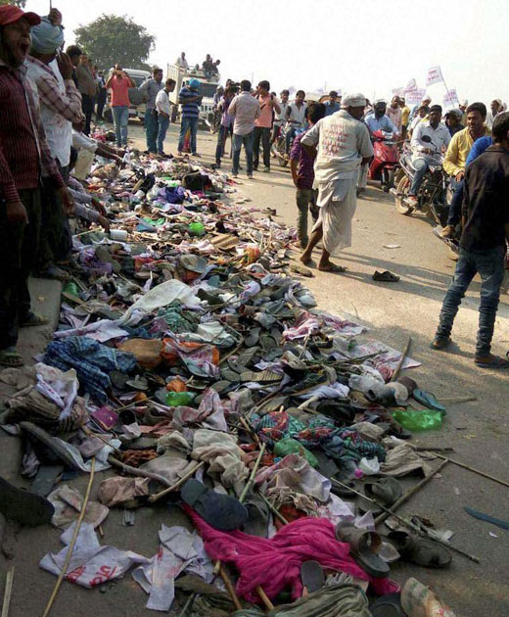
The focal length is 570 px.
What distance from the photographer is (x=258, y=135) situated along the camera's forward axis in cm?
1425

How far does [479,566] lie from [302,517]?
919 mm

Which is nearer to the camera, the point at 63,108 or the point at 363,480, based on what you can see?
the point at 363,480

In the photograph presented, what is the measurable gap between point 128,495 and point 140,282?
3.34m

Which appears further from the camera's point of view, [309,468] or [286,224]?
[286,224]

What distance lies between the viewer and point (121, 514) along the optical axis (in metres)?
2.86

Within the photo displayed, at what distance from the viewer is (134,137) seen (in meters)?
19.0

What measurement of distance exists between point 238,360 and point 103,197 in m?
5.72

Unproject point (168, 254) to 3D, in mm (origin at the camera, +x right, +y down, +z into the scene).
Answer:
(-1039, -659, 6883)

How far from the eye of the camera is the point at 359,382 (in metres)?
4.43

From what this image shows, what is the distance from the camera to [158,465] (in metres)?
3.14

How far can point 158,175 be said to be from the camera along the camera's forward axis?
1169 cm

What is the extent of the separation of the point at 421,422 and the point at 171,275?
125 inches

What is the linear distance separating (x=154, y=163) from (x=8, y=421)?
10785 millimetres

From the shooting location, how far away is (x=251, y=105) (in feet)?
41.1

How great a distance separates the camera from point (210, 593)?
2.44 meters

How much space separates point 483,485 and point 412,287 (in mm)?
3761

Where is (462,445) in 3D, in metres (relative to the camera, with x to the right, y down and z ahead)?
(1.44, 0.95, 3.93)

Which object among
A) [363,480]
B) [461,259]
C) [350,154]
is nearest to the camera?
[363,480]

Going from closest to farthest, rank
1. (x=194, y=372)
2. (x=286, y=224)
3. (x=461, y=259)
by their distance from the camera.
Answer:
1. (x=194, y=372)
2. (x=461, y=259)
3. (x=286, y=224)

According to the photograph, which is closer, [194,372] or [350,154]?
[194,372]

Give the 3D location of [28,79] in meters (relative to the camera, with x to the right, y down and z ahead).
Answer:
(-1.40, -1.41, 3.51)

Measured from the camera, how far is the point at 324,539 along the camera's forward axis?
9.01ft
